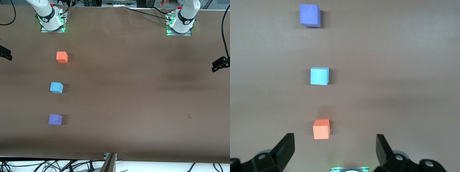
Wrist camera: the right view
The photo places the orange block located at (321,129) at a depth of 577 mm.
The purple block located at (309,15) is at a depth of 468 mm.
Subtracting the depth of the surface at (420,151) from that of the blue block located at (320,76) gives -162 mm.
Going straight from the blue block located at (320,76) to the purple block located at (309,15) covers 212 mm.
